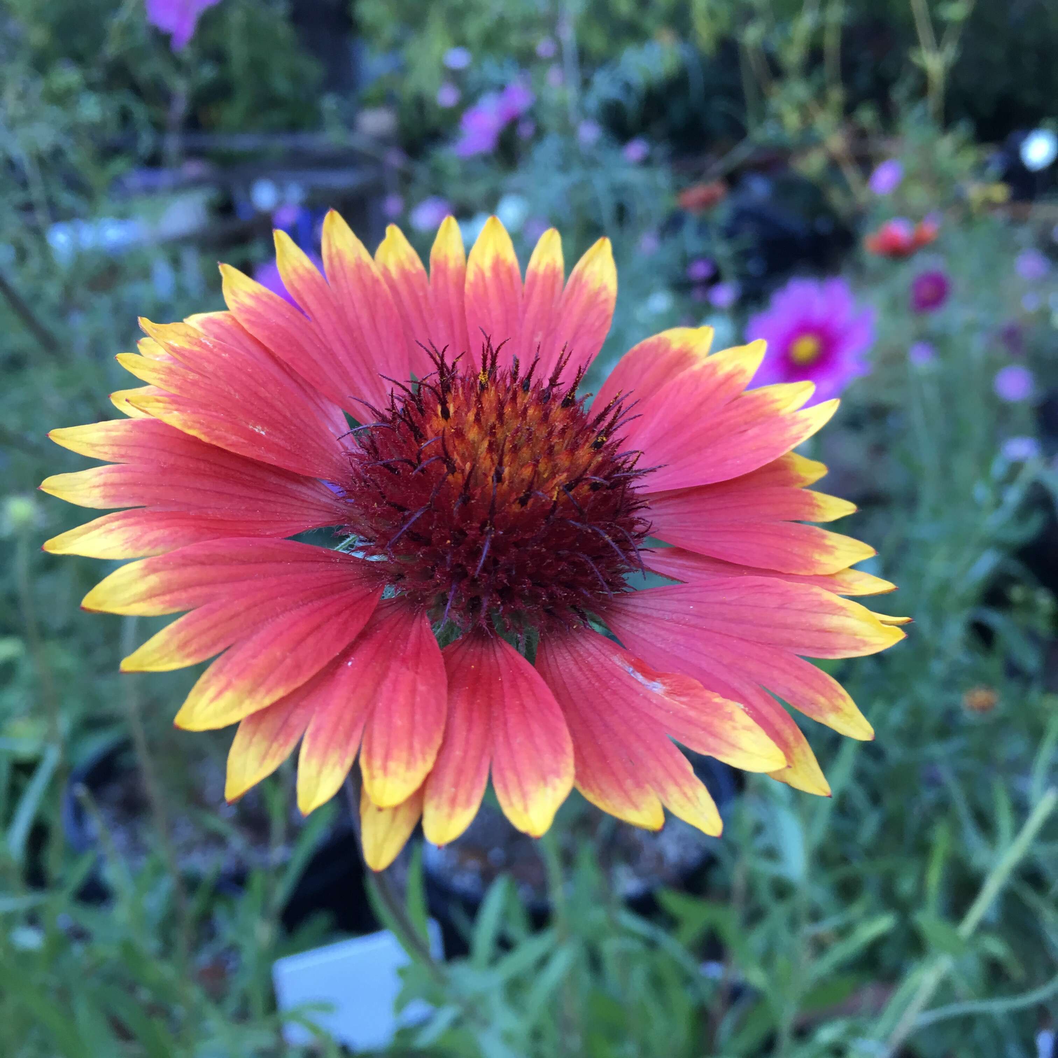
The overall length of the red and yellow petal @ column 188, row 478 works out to 2.4 centimetres.
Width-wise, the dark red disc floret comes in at 2.7 centimetres.
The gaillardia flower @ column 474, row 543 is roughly 7.5 centimetres across.
